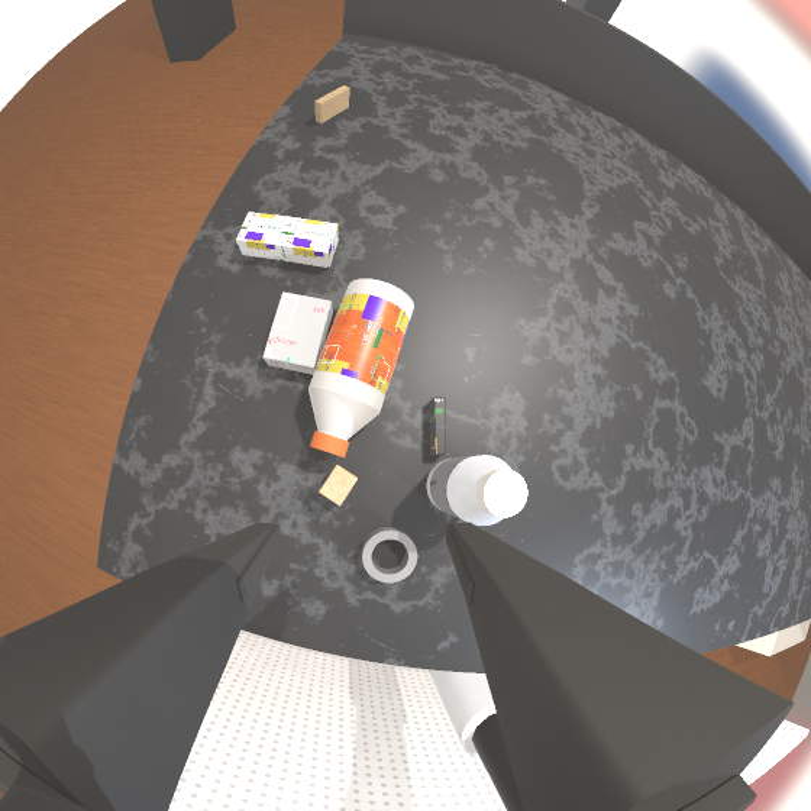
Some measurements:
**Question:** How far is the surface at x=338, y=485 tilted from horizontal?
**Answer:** about 0°

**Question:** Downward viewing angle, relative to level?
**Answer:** about 77°

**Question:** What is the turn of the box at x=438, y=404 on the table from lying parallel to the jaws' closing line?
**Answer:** about 89°

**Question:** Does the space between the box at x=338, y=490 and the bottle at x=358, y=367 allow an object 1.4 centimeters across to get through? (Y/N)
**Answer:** N

